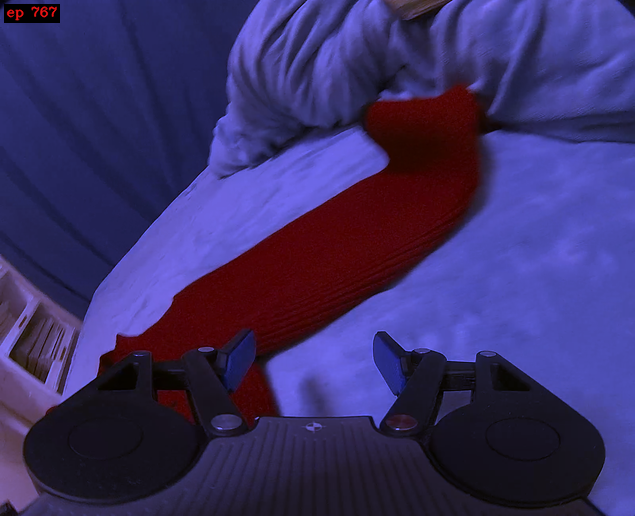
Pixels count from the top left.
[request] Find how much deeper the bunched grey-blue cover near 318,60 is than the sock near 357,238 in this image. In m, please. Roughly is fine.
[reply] 0.10 m
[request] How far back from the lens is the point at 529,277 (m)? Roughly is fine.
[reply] 0.15 m
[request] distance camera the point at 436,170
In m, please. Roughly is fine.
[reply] 0.24 m
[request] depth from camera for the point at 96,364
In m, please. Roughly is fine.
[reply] 0.52 m
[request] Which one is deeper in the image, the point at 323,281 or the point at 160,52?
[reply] the point at 160,52
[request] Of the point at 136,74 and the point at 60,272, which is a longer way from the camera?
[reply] the point at 60,272
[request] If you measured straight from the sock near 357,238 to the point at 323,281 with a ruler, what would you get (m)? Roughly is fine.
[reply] 0.05 m
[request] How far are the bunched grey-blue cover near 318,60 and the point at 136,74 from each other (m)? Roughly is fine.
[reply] 0.95 m
